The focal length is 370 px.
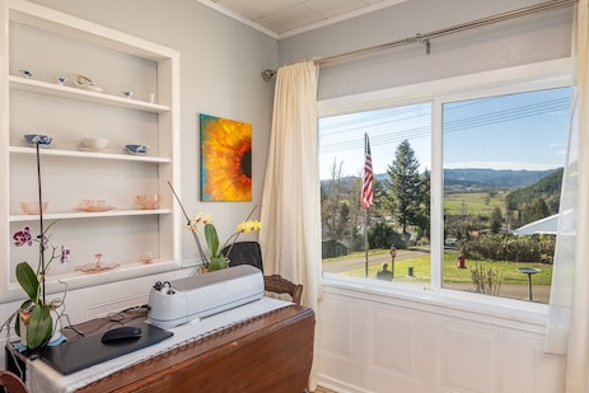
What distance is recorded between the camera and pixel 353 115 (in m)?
2.84

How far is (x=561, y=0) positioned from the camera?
1789 millimetres

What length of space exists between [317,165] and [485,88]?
1200mm

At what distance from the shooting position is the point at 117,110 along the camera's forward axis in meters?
2.26

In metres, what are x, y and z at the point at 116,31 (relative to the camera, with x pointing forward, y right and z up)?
(2.11, -0.97, 0.91)

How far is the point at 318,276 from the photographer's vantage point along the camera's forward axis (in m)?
2.70

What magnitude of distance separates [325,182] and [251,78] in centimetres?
99

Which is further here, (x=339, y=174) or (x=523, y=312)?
(x=339, y=174)

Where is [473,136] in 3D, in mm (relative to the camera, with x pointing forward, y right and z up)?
(2311, 1135, 377)

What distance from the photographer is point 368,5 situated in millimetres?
2554

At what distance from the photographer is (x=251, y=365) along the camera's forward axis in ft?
5.21

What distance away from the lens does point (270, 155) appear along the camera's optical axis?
2.88 meters

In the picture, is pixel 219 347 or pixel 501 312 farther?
pixel 501 312

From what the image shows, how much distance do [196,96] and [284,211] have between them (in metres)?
1.00

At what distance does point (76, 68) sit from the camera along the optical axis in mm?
2085

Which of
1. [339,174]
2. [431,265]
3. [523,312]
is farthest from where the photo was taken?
[339,174]

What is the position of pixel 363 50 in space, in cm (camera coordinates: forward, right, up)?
(248, 46, 98)

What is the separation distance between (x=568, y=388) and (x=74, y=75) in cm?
299

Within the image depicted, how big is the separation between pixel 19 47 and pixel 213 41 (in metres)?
1.12

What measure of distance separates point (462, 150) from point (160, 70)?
199 centimetres

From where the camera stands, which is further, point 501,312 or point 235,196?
point 235,196

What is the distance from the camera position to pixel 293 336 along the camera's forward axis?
1805 mm

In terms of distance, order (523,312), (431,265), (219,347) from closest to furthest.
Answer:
(219,347), (523,312), (431,265)
